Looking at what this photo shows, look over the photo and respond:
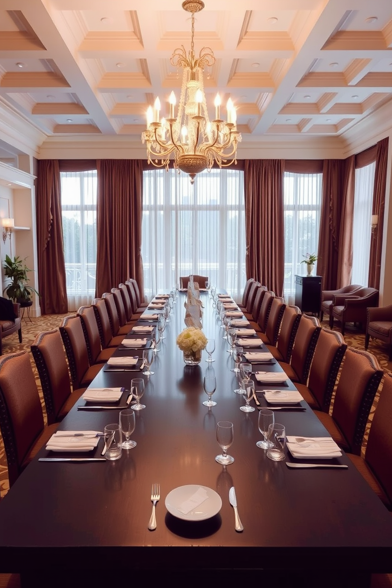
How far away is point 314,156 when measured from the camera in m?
7.73

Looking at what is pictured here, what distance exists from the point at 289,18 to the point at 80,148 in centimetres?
491

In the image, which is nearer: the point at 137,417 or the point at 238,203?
the point at 137,417

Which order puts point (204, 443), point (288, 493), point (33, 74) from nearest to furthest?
point (288, 493) → point (204, 443) → point (33, 74)

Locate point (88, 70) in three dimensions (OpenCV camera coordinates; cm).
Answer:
(-127, -263, 460)

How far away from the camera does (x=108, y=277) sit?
25.8 feet

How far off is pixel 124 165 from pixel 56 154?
135 centimetres

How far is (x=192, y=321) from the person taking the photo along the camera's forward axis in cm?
282

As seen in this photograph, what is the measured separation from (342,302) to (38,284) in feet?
18.8

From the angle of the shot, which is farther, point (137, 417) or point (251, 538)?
point (137, 417)

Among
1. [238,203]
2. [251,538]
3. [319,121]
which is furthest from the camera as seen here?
[238,203]

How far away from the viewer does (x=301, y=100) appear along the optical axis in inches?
235

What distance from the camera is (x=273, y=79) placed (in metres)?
5.05

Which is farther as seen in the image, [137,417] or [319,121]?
[319,121]

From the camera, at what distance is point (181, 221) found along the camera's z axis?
798 centimetres

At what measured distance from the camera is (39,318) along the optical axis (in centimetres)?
760

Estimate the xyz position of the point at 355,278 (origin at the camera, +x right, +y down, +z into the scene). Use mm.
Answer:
(3023, -293, 7535)

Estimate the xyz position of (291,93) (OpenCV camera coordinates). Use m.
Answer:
(1.27, -2.66, 5.22)

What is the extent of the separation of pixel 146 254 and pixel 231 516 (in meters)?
7.11

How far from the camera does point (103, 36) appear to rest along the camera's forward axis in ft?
13.3

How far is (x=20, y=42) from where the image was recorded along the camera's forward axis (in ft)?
12.7

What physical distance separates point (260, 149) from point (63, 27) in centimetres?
472

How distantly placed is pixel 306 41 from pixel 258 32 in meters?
0.61
